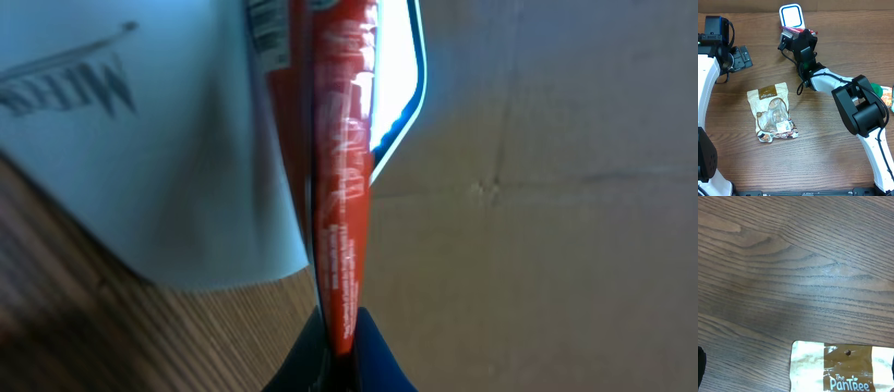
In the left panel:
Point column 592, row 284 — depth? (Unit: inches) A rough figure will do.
10 inches.
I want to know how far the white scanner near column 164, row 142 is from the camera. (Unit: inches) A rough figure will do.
3 inches.
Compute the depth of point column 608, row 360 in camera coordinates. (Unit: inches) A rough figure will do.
12 inches.
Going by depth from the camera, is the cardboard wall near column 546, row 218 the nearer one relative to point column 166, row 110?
No.
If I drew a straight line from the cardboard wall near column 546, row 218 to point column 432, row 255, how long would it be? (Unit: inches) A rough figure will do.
3 inches.
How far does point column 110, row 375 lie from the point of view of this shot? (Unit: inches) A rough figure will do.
4 inches.
